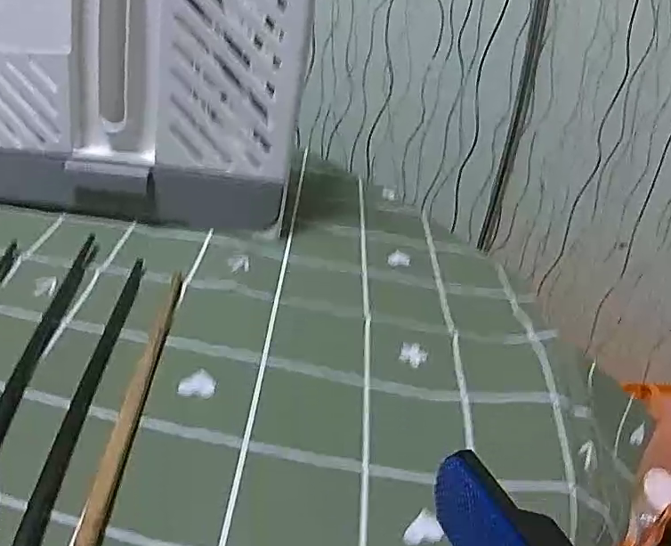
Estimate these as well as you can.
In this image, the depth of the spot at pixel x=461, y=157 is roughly 0.627 metres.
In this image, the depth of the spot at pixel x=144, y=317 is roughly 0.249 metres.
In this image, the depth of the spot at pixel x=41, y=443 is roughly 0.175 metres.
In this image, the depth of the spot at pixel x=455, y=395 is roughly 0.250 metres.
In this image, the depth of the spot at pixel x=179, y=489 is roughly 0.176 metres.
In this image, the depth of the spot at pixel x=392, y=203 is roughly 0.429 metres.
